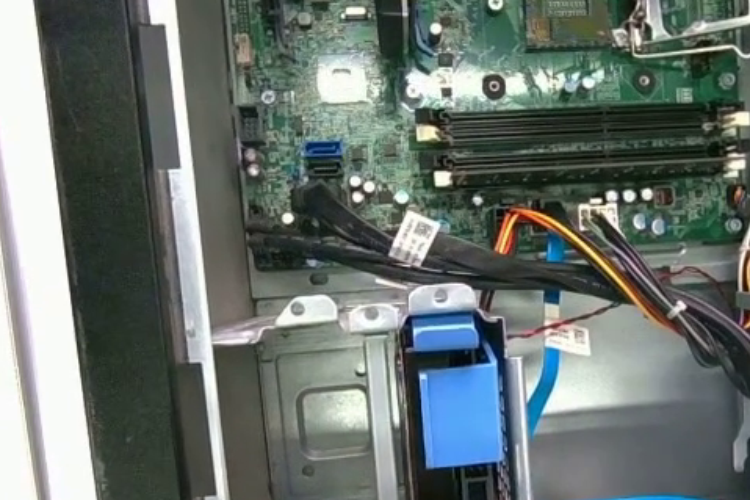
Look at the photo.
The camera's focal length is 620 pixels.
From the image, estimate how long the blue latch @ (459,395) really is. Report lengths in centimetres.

3.9 cm

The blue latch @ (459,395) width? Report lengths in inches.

0.8 in

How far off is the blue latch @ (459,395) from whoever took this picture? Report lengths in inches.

6.4 in

